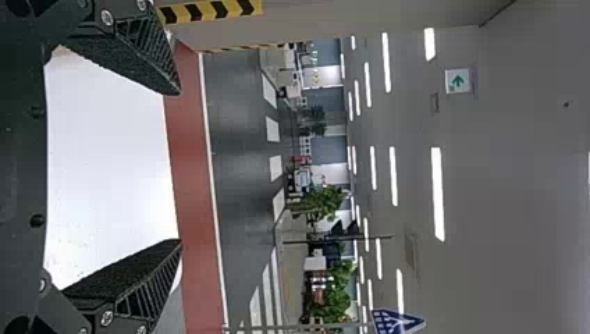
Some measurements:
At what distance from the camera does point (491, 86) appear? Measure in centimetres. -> 265.3 centimetres
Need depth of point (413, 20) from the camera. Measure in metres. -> 2.537 metres
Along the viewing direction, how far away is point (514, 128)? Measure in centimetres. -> 239.3 centimetres
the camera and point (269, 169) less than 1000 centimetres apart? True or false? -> True
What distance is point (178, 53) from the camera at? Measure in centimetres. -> 259.8 centimetres
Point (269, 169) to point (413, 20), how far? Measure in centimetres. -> 451.9 centimetres
